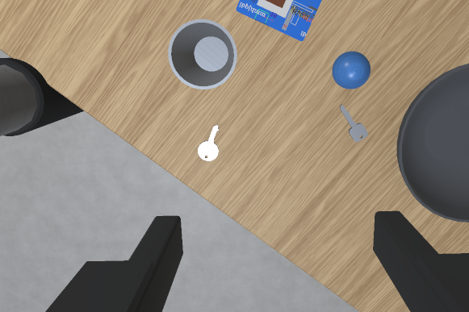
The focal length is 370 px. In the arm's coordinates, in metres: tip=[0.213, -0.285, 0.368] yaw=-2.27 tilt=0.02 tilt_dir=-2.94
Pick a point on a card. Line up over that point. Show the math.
Card: at (278, 3)
Spot straight below the gripper: (259, 115)
Error right in the image ≈ 0.024 m
Error up in the image ≈ 0.130 m
Image right, in the arm's axes = (cos(yaw), sin(yaw)) = (cos(-2.27), sin(-2.27)) = (-0.644, -0.765)
Image up, in the arm's axes = (-sin(yaw), cos(yaw)) = (0.765, -0.644)
Move = error right * image right + error up * image up = 0.024 * (-0.644, -0.765) + 0.130 * (0.765, -0.644) = (0.084, -0.102) m
Goal = tip + move = (0.213, -0.285) + (0.084, -0.102) = (0.297, -0.387) m
Distance to move = sqrt(0.084^2 + (-0.102)^2) = 0.132 m
Lined up to begin with (within 0.02 m)? 0.132 >= 0.02, so no
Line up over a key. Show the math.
Key: at (209, 147)
Spot straight below the gripper: (259, 115)
Error right in the image ≈ -0.062 m
Error up in the image ≈ -0.038 m
Image right, in the arm's axes = (cos(yaw), sin(yaw)) = (cos(-2.27), sin(-2.27)) = (-0.644, -0.765)
Image up, in the arm's axes = (-sin(yaw), cos(yaw)) = (0.765, -0.644)
Move = error right * image right + error up * image up = -0.062 * (-0.644, -0.765) + (-0.038) * (0.765, -0.644) = (0.011, 0.072) m
Goal = tip + move = (0.213, -0.285) + (0.011, 0.072) = (0.224, -0.213) m
Distance to move = sqrt(0.011^2 + 0.072^2) = 0.073 m
Lined up to begin with (within 0.02 m)? 0.073 >= 0.02, so no
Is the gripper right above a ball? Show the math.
Ball: at (351, 70)
Spot straight below the gripper: (259, 115)
Error right in the image ≈ 0.100 m
Error up in the image ≈ 0.055 m
Image right, in the arm's axes = (cos(yaw), sin(yaw)) = (cos(-2.27), sin(-2.27)) = (-0.644, -0.765)
Image up, in the arm's axes = (-sin(yaw), cos(yaw)) = (0.765, -0.644)
Move = error right * image right + error up * image up = 0.100 * (-0.644, -0.765) + 0.055 * (0.765, -0.644) = (-0.022, -0.112) m
Goal = tip + move = (0.213, -0.285) + (-0.022, -0.112) = (0.191, -0.397) m
Distance to move = sqrt((-0.022)^2 + (-0.112)^2) = 0.114 m
Lined up (within 0.02 m)? 0.114 >= 0.02, so no
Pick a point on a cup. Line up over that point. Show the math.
Cup: at (202, 54)
Spot straight below the gripper: (259, 115)
Error right in the image ≈ -0.065 m
Error up in the image ≈ 0.074 m
Image right, in the arm's axes = (cos(yaw), sin(yaw)) = (cos(-2.27), sin(-2.27)) = (-0.644, -0.765)
Image up, in the arm's axes = (-sin(yaw), cos(yaw)) = (0.765, -0.644)
Move = error right * image right + error up * image up = -0.065 * (-0.644, -0.765) + 0.074 * (0.765, -0.644) = (0.098, 0.002) m
Goal = tip + move = (0.213, -0.285) + (0.098, 0.002) = (0.311, -0.283) m
Distance to move = sqrt(0.098^2 + 0.002^2) = 0.098 m
Lined up to begin with (within 0.02 m)? 0.098 >= 0.02, so no
